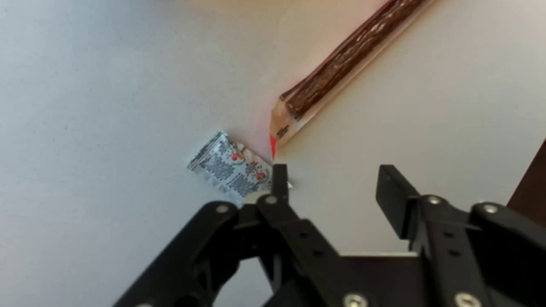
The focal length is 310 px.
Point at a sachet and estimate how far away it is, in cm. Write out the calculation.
Pixel: (230, 166)
Endpoints: (218, 189), (248, 148)
Size in the image = sqrt((248 - 218)^2 + (189 - 148)^2) = 51 px
Real size ≈ 3.8 cm
Distance = focal length * real size / size in the image = 310 * 3.8 / 51 = 23.1 cm
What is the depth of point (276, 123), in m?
0.23
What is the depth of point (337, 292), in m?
0.07
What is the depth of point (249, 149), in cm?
22.9
